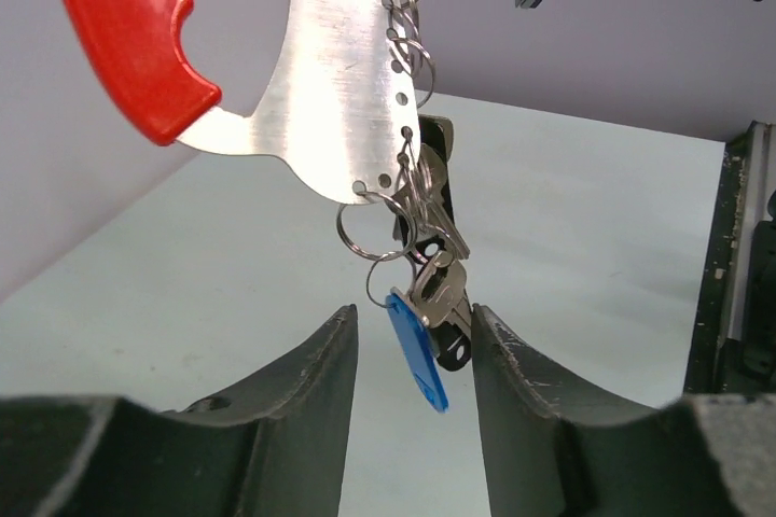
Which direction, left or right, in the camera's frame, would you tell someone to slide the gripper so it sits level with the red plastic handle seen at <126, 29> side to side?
left
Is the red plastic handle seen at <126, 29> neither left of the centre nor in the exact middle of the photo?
no
